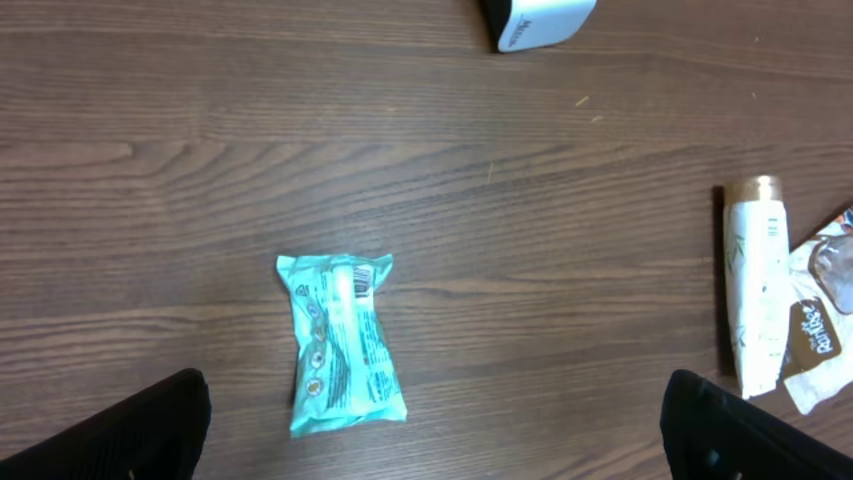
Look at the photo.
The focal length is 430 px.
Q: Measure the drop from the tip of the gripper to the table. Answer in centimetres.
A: 25.6
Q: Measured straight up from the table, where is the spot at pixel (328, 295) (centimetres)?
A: 3.0
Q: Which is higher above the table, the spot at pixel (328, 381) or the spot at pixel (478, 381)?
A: spot at pixel (328, 381)
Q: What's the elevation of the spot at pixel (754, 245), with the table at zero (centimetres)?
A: 3.8
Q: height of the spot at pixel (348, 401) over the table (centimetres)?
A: 3.2
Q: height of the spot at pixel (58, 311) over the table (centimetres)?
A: 0.0
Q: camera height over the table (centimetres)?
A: 35.2
